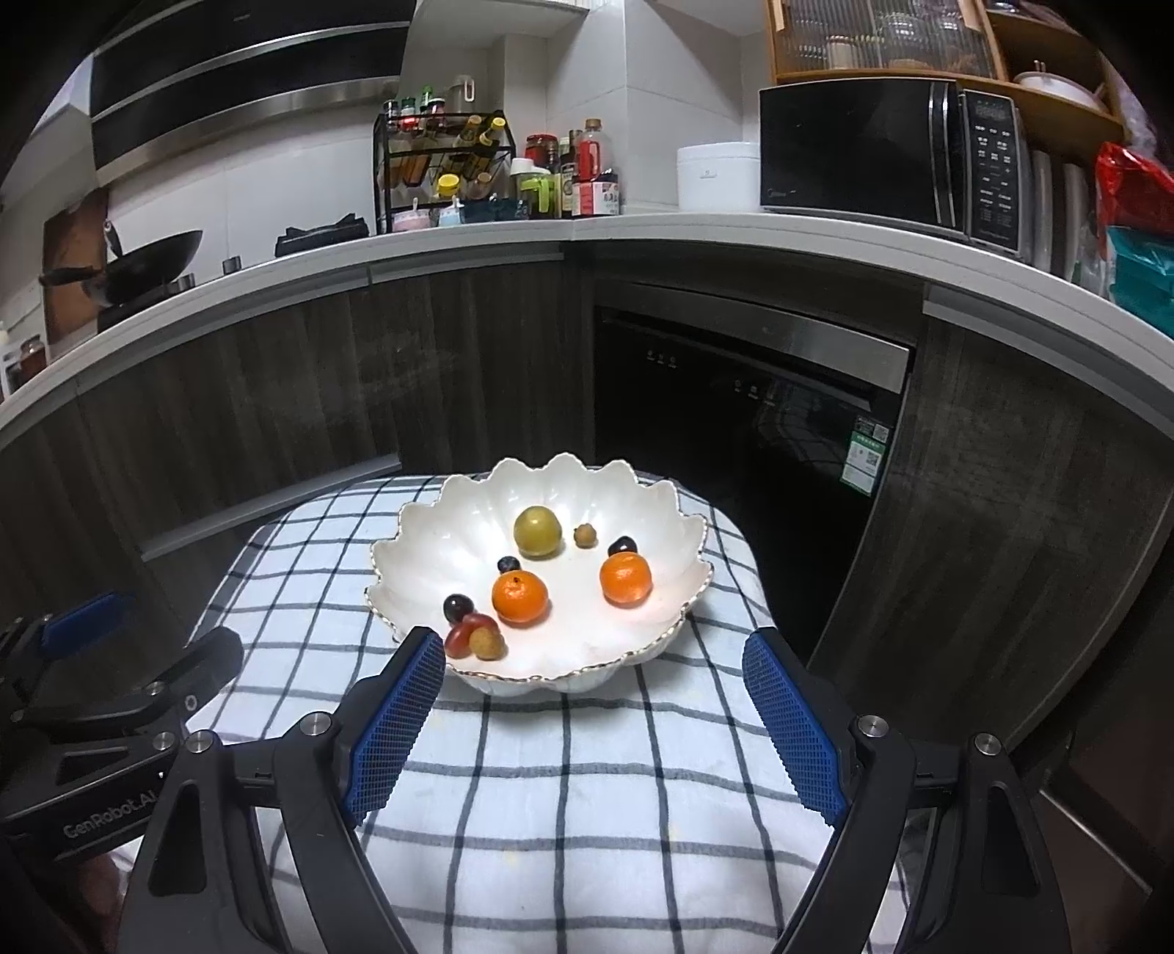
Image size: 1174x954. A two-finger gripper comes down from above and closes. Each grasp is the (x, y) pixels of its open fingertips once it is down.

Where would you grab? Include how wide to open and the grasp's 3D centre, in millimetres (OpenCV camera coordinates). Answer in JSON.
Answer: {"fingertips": [[485, 611], [556, 598]], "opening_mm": 63, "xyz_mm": [-62, 86, 381]}

